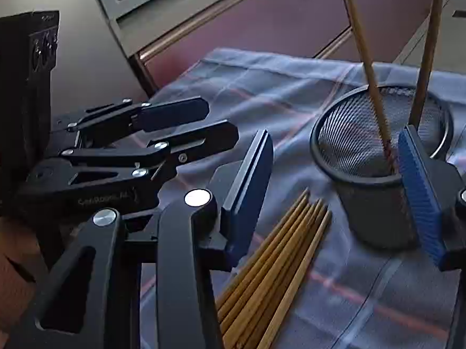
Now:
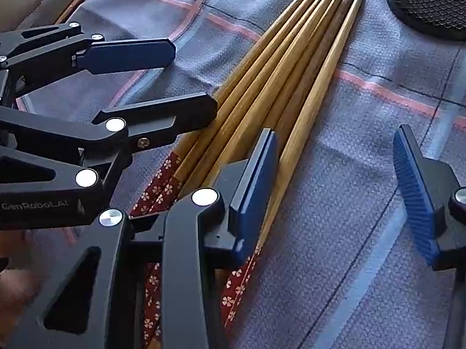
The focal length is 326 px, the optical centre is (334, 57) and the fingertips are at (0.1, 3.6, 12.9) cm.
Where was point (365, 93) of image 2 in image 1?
[324, 287]
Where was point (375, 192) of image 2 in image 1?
[323, 343]
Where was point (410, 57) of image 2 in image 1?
[353, 265]
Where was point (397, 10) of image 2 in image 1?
[351, 228]
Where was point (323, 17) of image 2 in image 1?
[302, 232]
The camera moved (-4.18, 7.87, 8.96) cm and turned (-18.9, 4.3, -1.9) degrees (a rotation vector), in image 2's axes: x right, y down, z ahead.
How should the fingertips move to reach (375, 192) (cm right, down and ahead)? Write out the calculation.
In image 1: (323, 343)
Lens distortion: too large to triangulate
Depth ≈ 11.5 cm
Right of the camera ≈ 1.6 cm
Down from the camera ≈ 5.1 cm
Offset = (right, down, depth) - fingertips = (1.6, 5.1, 11.5) - (0.1, 3.6, 12.9) = (1.5, 1.5, -1.4) cm
Would closing now pinch that exact spot? maybe
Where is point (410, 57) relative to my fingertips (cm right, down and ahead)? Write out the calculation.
In image 1: (353, 265)
Lens distortion: large, but it mostly cancels out here
Without the rotation = (353, 265) rotated by (18.9, -4.3, 1.9) degrees = (323, 136)
Shift in x = 323 - 410 = -87 px
Pixels from centre = 323 - 334 = -11 px
Depth = (focal length · move right - pixels from centre · move ahead) / shift = (326 · (-4.18) - (-11) · 8.96) / (-87) = (-1362.68 - (-98.56)) / (-87) = -1264.12 / (-87) = 14.5 cm
Right of the camera = (x - centre x) · depth / focal length = (410 - 334) · 14.5 / 326 = 3.4 cm
Down from the camera = (y - centre y) · depth / focal length = (57 - 57) · 14.5 / 326 = 0.0 cm
Offset = (right, down, depth) - fingertips = (3.4, 0.0, 14.5) - (0.1, 3.6, 12.9) = (3.3, -3.6, 1.6) cm
Would closing now pinch that exact spot? no
